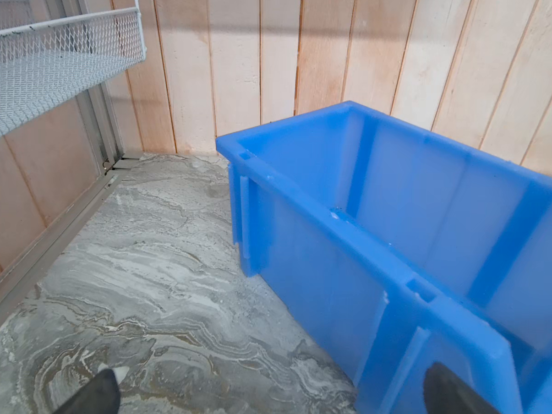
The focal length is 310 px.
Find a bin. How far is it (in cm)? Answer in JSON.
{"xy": [428, 253], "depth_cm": 27.9}
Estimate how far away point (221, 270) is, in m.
0.285
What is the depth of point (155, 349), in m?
0.224
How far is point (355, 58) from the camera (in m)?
0.410
